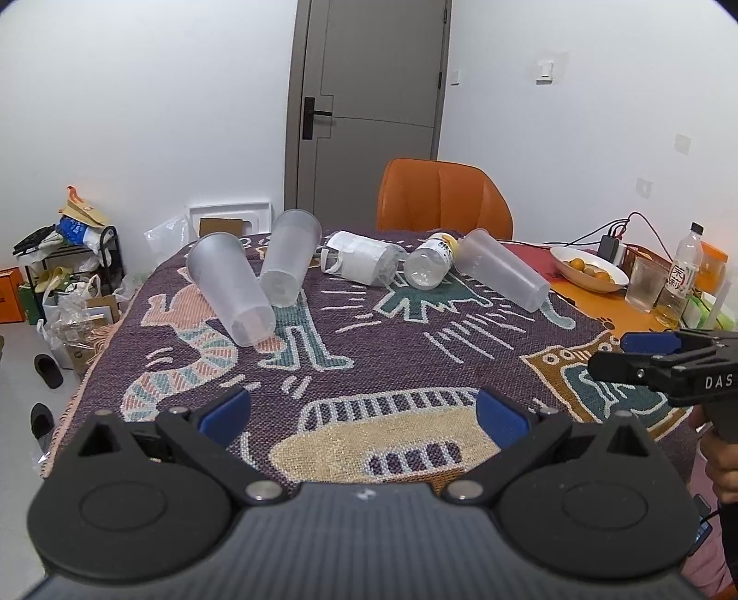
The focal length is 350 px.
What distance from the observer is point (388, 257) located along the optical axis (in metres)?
0.487

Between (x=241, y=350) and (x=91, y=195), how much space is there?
6.071 ft

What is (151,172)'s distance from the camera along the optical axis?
1464 mm

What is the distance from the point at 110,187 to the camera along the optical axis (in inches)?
55.25

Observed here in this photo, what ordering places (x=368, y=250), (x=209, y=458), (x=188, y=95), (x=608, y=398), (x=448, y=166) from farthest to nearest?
1. (x=188, y=95)
2. (x=448, y=166)
3. (x=368, y=250)
4. (x=608, y=398)
5. (x=209, y=458)

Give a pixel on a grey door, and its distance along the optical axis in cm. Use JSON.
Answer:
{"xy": [369, 106], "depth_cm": 164.2}

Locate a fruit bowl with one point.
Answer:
(588, 270)

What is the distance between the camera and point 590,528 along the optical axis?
4.1 centimetres

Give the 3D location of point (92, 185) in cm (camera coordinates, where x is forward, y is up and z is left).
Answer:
(135.4, 67.4, 150.1)

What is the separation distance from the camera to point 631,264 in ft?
2.326

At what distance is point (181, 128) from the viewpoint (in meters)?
1.408

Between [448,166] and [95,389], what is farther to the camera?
[448,166]

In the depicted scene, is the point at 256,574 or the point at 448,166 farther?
the point at 448,166

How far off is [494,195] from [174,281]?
96.5 cm

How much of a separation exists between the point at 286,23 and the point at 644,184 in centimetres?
175.2

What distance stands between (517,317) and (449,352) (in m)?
0.151

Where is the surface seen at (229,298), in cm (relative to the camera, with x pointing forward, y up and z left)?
(34.7, 1.0, 14.5)

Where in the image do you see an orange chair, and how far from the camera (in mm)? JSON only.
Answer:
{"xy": [445, 199], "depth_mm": 1040}

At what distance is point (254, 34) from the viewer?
1.268m

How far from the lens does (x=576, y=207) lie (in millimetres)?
1007
